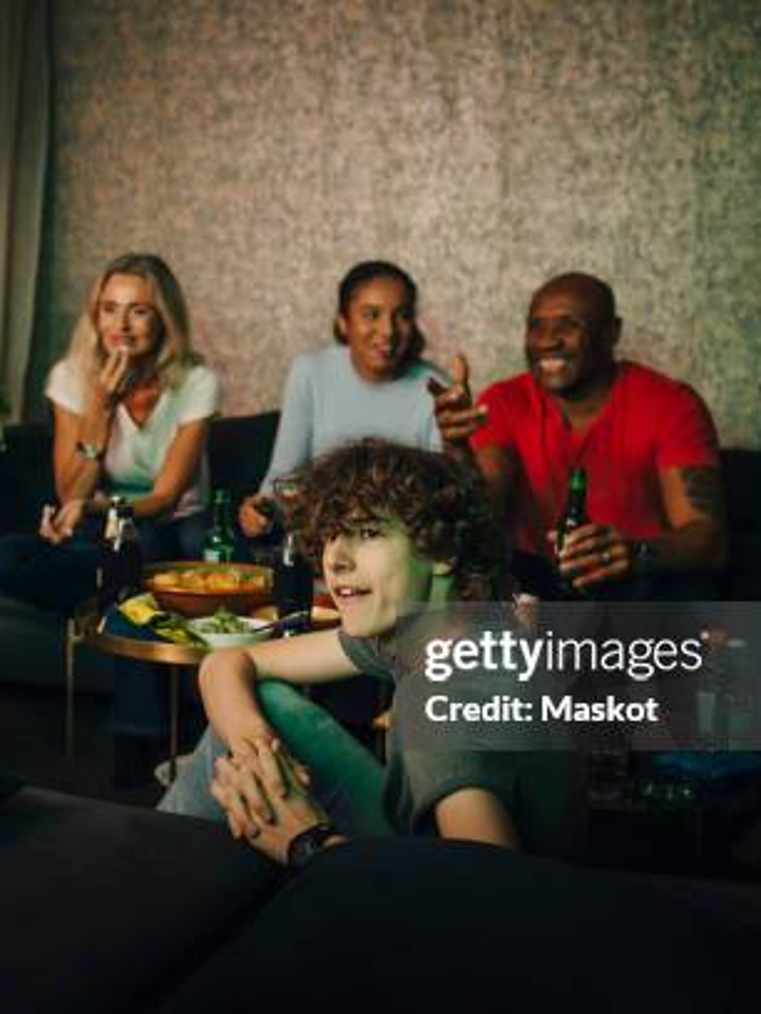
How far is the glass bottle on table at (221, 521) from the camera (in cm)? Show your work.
Opposite edges: (219, 489), (219, 562)
True size: about 15.3 cm
Size in the image = 562 - 489 = 73 px
Focal length: about 1540 px
Depth = focal length * true size / size in the image = 1540 * 15.3 / 73 = 322.8 cm
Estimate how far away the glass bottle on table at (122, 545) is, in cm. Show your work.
Opposite edges: (118, 496), (113, 604)
True size: about 21.8 cm
Size in the image = sqrt((118 - 113)^2 + (604 - 496)^2) = 108 px
Depth = focal length * true size / size in the image = 1540 * 21.8 / 108 = 310.9 cm
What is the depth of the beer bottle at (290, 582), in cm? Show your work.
Opposite edges: (291, 533), (287, 631)
True size: about 18.6 cm
Size in the image = sqrt((291 - 287)^2 + (631 - 533)^2) = 98 px
Depth = focal length * true size / size in the image = 1540 * 18.6 / 98 = 292.3 cm
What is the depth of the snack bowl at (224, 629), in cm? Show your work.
Opposite edges: (190, 632), (270, 623)
True size: about 14.4 cm
Size in the image = sqrt((270 - 190)^2 + (632 - 623)^2) = 81 px
Depth = focal length * true size / size in the image = 1540 * 14.4 / 81 = 273.8 cm
